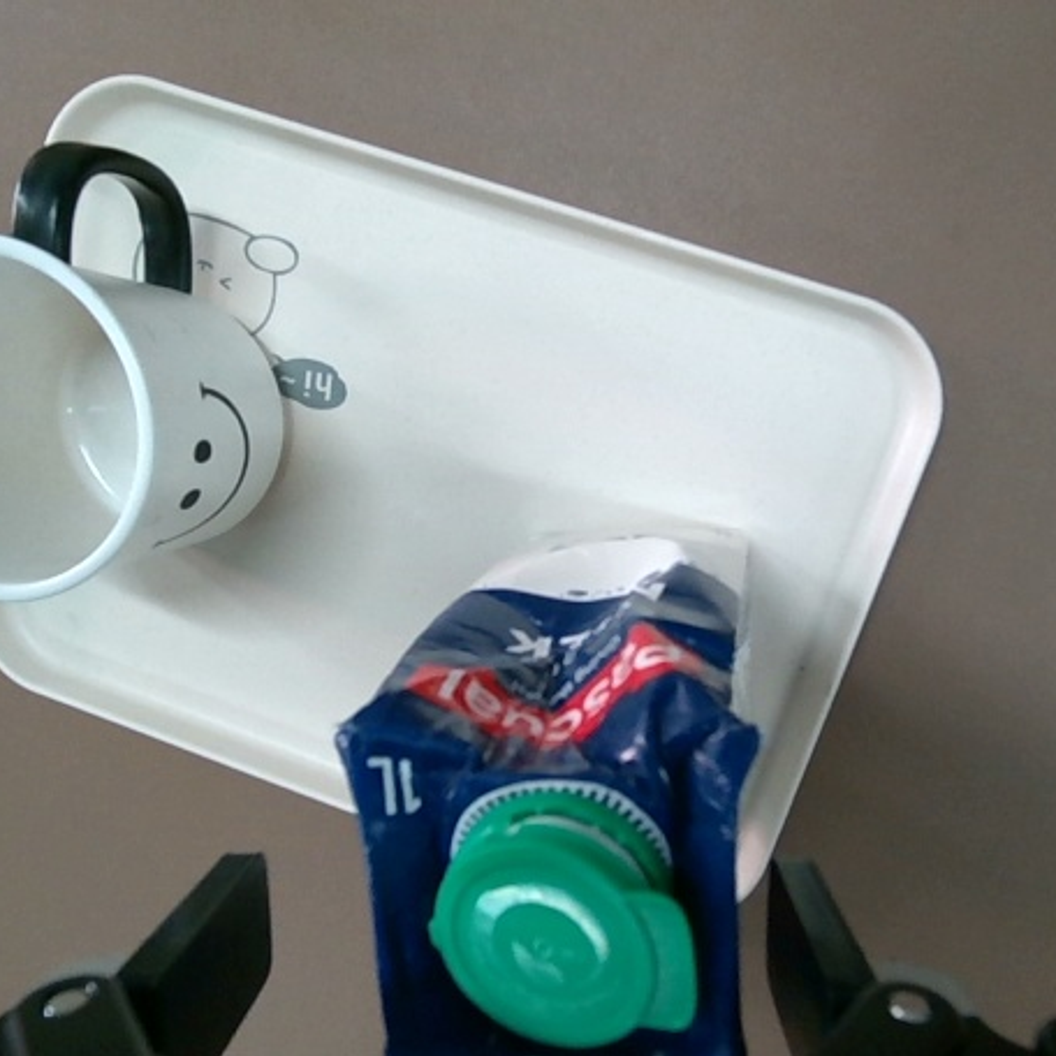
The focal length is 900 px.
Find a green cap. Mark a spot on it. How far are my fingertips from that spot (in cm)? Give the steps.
Where the fingertips would meet: at (527, 885), depth ≈ 16.4 cm
Green cap: at (559, 932), depth ≈ 11.2 cm
Ahead = object depth - fingertip depth = 11.2 - 16.4 = -5.2 cm
Right of the fingertips ≈ 0.7 cm
Down from the fingertips ≈ -1.3 cm
Total distance = √(ahead² + right² + down²) = √((-5.2)² + 0.7² + (-1.3)²) = 5.4 cm
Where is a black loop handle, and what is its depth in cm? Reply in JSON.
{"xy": [59, 172], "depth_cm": 24.2}
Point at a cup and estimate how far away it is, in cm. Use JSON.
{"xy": [54, 422], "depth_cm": 30.0}
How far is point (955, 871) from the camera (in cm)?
30.7
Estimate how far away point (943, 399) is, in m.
0.283
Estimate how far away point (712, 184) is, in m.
0.282
